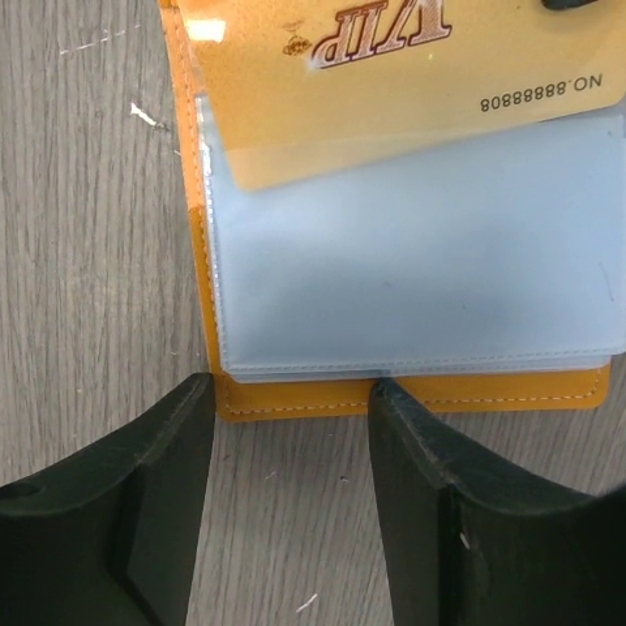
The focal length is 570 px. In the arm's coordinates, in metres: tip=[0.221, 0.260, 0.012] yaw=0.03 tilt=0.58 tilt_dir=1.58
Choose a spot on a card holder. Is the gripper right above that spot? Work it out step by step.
Card holder: at (434, 261)
Spot straight below the gripper: (288, 388)
Error right in the picture ~ 0.033 m
Error up in the picture ~ 0.037 m
Picture right, in the arm's axes = (cos(yaw), sin(yaw)) = (cos(0.03), sin(0.03)) = (1.000, 0.030)
Picture up, in the arm's axes = (-sin(yaw), cos(yaw)) = (-0.030, 1.000)
Move = error right * picture right + error up * picture up = 0.033 * (1.000, 0.030) + 0.037 * (-0.030, 1.000) = (0.032, 0.038) m
Target = tip + move = (0.221, 0.260) + (0.032, 0.038) = (0.253, 0.298) m
Distance to move = sqrt(0.032**2 + 0.038**2) = 0.050 m
Lined up (within 0.02 m)? 0.050 >= 0.02, so no
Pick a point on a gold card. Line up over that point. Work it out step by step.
Gold card: at (350, 81)
Spot straight below the gripper: (288, 388)
Error right in the picture ~ 0.013 m
Error up in the picture ~ 0.074 m
Picture right, in the arm's axes = (cos(yaw), sin(yaw)) = (cos(0.03), sin(0.03)) = (1.000, 0.030)
Picture up, in the arm's axes = (-sin(yaw), cos(yaw)) = (-0.030, 1.000)
Move = error right * picture right + error up * picture up = 0.013 * (1.000, 0.030) + 0.074 * (-0.030, 1.000) = (0.011, 0.074) m
Target = tip + move = (0.221, 0.260) + (0.011, 0.074) = (0.232, 0.334) m
Distance to move = sqrt(0.011**2 + 0.074**2) = 0.075 m
Lined up to begin with (within 0.02 m)? 0.075 >= 0.02, so no
